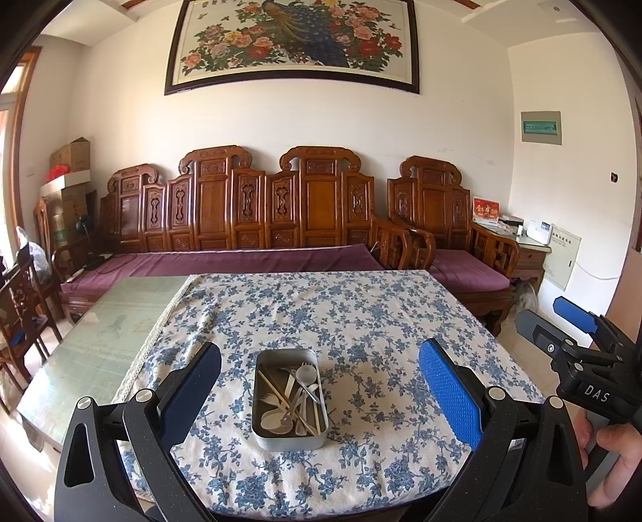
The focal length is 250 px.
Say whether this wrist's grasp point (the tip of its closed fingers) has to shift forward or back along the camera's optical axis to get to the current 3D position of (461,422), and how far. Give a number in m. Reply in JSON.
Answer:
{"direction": "back", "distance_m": 0.062}

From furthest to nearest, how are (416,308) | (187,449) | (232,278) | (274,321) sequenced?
(232,278) → (416,308) → (274,321) → (187,449)

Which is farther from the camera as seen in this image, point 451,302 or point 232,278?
point 232,278

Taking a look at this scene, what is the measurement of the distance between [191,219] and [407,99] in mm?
1711

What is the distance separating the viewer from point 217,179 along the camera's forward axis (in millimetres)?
1425

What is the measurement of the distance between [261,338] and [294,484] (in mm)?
379

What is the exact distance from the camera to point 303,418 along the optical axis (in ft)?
1.220

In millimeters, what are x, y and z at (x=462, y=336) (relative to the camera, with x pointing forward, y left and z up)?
(608, -406, -180)

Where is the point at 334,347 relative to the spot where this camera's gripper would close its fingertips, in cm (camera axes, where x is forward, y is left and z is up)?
(44.8, -3.4, -14.6)

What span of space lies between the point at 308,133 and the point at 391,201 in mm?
716

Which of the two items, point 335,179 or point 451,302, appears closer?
point 451,302

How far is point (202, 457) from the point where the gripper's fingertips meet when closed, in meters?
0.374

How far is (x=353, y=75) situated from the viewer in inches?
49.29

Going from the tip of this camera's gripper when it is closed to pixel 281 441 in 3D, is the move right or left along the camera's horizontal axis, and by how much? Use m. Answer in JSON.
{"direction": "left", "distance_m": 0.059}

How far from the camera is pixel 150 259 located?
1321 mm

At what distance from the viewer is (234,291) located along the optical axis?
2.649 ft

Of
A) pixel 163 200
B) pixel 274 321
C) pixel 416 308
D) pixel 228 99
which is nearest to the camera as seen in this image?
pixel 274 321

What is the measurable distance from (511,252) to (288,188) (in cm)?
149.5

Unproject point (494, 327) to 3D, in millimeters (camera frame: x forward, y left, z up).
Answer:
(1289, -1127, -352)

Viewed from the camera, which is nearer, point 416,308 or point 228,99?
point 416,308

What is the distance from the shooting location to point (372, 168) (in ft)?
5.069

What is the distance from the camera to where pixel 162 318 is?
2.070ft

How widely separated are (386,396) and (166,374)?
1.582 feet

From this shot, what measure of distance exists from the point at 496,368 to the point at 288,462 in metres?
0.532

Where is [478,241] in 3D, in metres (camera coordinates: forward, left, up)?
(1.525, -1.153, 0.231)

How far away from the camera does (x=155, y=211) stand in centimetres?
141.6

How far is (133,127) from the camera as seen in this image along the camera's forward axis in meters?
1.199
